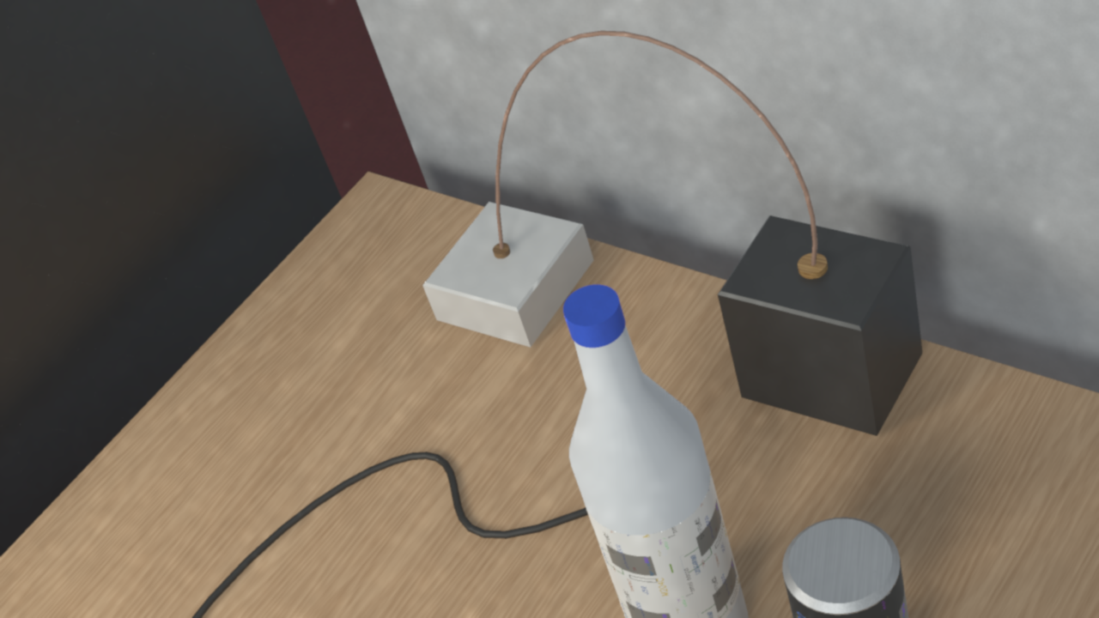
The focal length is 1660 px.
1. What's the straight distance from the bottle at x=646, y=477 over to the point at x=936, y=340? A rough figure will do. Reply in plain English.
That's roughly 463 mm.
2. At what distance from the camera does the bottle at x=646, y=477 appear? A rough figure will do. Reply in plain English.
About 918 mm.
3. Tell me how far into the scene the point at x=565, y=275 sits, measured from the camera. A rough figure will do. Reply in plain English.
That's 1303 mm.
4. closer one? the point at x=883, y=316 / the point at x=377, y=131
Reply in plain English.
The point at x=883, y=316 is closer to the camera.
5. Does the point at x=699, y=602 or the point at x=936, y=340 sit farther from the camera? Reply in plain English.
The point at x=936, y=340 is deeper.
6. Range to the point at x=645, y=552? A rough figure will do. Reply in plain English.
It's 960 mm away.
7. Find the distance between the point at x=950, y=173 and the camera. A rough figure will do. Reply in plain English.
1163 mm from the camera.
